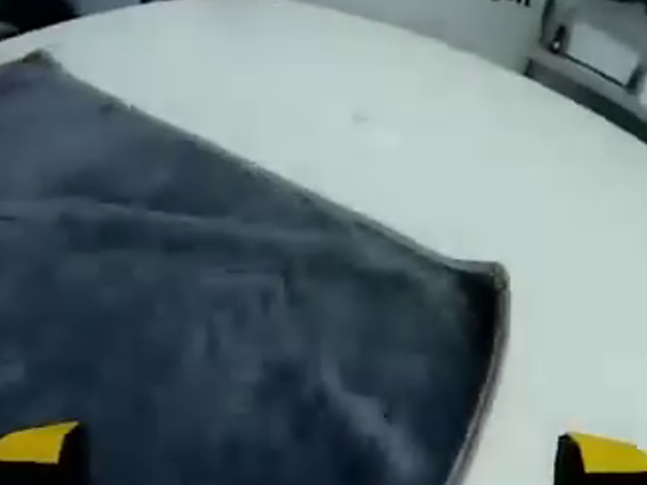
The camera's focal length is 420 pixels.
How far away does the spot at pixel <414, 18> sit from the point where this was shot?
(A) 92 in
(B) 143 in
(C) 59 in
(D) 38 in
A
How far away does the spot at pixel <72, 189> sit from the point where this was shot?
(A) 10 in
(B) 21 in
A
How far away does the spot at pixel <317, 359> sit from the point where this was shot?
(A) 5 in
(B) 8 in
B
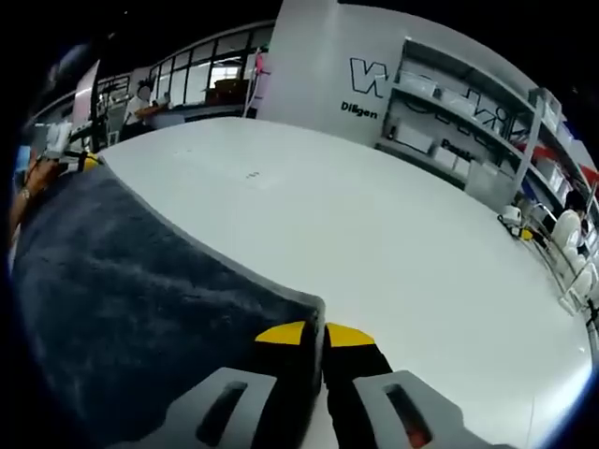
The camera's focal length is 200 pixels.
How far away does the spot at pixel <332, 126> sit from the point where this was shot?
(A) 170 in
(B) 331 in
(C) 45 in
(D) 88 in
D
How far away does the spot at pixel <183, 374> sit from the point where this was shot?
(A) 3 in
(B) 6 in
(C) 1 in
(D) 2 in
A
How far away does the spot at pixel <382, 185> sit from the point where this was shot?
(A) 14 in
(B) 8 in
A
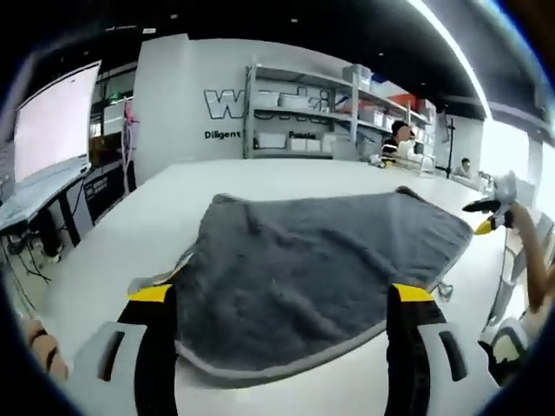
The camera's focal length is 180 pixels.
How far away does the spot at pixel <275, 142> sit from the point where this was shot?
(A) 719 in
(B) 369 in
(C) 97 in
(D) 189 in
C
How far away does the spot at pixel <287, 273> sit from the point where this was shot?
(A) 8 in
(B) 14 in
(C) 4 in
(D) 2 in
A
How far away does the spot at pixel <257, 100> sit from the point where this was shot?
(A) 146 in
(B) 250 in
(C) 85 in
C
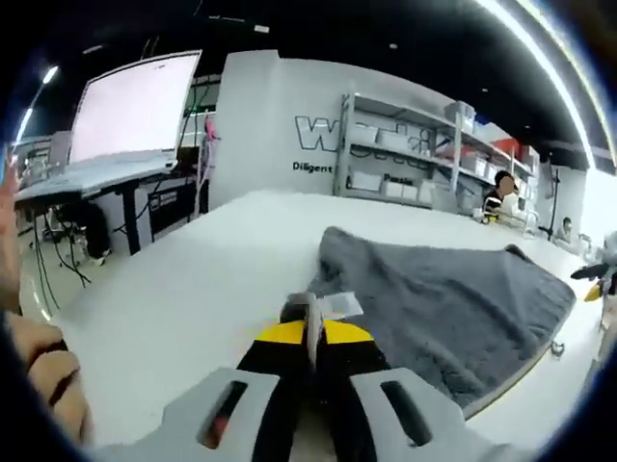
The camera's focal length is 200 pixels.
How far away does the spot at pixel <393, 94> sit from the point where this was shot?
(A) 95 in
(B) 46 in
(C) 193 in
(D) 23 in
A
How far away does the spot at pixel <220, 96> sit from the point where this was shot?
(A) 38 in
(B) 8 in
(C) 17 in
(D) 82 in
D
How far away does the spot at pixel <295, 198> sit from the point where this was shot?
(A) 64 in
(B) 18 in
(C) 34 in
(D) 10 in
C
